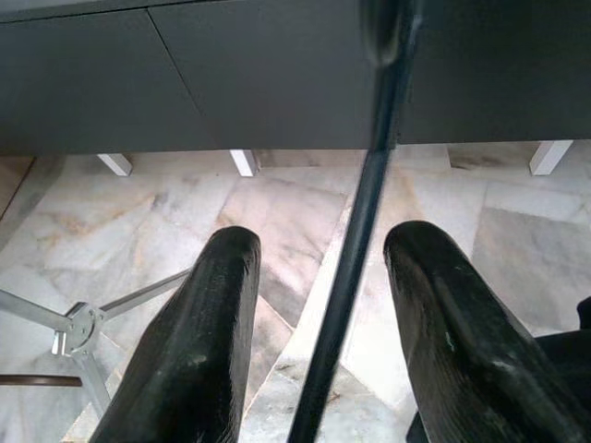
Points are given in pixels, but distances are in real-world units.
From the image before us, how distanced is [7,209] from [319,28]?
1.119 meters

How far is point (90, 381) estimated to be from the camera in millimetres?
581

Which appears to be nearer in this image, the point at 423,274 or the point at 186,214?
the point at 423,274

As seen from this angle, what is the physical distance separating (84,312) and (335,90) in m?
0.523

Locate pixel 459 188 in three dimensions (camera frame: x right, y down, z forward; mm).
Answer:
(387, -76, 909)

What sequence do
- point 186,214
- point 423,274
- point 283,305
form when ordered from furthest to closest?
point 186,214 > point 283,305 > point 423,274

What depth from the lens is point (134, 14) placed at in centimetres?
53.2

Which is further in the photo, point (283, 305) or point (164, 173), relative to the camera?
point (164, 173)

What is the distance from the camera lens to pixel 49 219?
107.4 centimetres

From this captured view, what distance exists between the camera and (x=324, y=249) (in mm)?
889

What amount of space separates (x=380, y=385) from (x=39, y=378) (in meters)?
0.699

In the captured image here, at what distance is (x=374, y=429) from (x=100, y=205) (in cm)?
91.5

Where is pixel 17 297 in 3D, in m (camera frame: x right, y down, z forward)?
(-0.362, 0.100, 0.473)

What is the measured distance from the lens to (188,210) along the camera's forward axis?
1007 millimetres

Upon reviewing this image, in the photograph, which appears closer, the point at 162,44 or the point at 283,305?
the point at 162,44

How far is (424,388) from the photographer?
7.6cm

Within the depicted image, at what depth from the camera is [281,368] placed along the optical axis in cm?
77.5

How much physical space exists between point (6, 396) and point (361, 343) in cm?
81.1

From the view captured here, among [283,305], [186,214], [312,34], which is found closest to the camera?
[312,34]

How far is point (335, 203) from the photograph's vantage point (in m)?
0.943

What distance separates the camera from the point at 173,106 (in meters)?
0.708

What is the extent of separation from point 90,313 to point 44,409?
0.433 metres

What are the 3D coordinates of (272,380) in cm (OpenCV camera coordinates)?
(-5.7, 33.2, 76.6)
